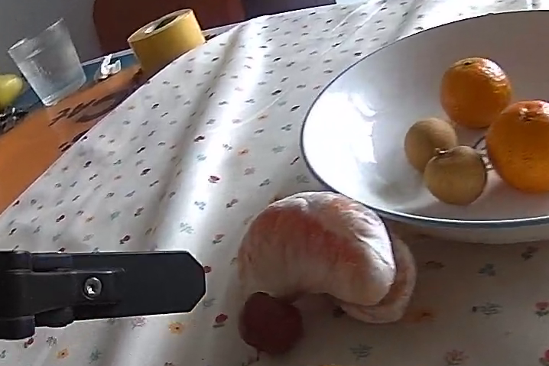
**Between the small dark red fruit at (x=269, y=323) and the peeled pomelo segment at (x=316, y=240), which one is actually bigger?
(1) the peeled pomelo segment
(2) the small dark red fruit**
1

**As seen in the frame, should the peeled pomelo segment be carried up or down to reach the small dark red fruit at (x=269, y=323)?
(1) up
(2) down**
2

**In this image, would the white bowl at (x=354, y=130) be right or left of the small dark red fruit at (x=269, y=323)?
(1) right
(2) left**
1

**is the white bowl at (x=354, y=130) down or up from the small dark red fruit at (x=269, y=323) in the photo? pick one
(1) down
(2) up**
2

